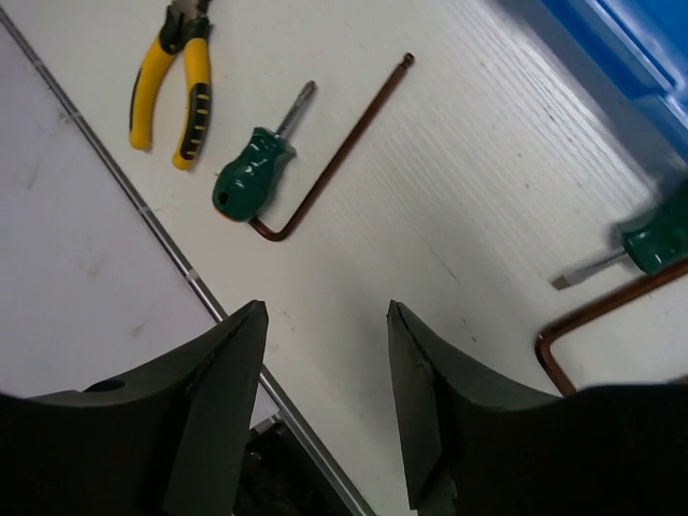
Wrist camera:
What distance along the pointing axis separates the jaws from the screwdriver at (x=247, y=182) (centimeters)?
11.7 cm
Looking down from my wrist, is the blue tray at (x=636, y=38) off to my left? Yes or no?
no
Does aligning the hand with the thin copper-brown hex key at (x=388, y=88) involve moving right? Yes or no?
yes
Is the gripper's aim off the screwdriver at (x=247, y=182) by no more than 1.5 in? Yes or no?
no
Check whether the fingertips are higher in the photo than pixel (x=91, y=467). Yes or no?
yes
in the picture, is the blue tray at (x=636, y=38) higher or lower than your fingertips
higher
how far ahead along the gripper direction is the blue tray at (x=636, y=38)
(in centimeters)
8.1 cm
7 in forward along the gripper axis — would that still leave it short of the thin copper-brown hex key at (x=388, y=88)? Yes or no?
no
